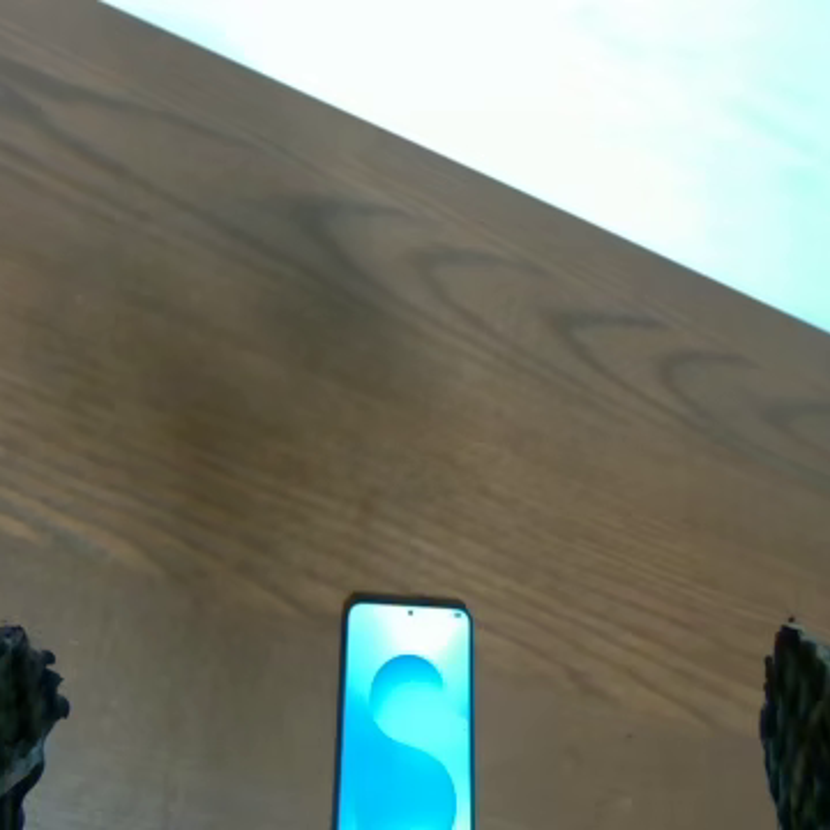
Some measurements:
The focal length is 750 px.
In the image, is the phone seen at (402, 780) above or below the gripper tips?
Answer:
Below.
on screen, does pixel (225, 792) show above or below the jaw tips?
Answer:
Below.
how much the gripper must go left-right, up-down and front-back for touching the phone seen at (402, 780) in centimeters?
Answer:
0.7 centimeters left, 26.6 centimeters down, 19.2 centimeters forward.
